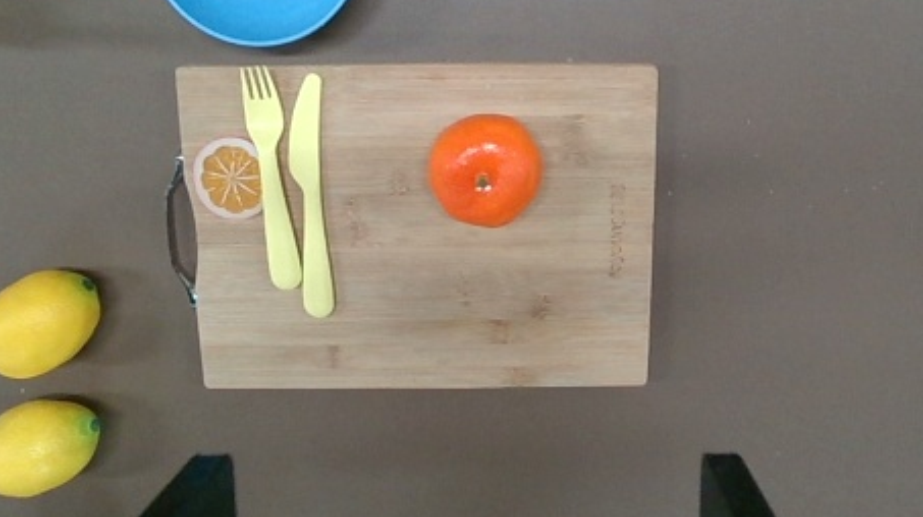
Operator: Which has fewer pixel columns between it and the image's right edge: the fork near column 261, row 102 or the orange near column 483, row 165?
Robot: The orange.
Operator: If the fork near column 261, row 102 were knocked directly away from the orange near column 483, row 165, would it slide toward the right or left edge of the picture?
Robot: Left.
